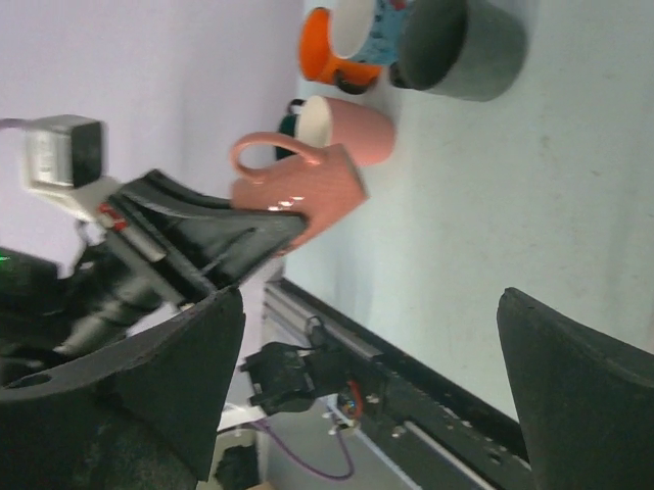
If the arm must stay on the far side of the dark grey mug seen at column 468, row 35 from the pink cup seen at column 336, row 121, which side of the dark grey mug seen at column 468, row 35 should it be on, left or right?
Right

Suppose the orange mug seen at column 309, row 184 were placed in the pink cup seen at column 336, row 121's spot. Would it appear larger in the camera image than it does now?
No

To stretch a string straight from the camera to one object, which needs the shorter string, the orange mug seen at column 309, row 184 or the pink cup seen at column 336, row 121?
The orange mug

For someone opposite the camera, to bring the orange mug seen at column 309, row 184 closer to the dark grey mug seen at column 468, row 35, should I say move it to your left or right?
Left

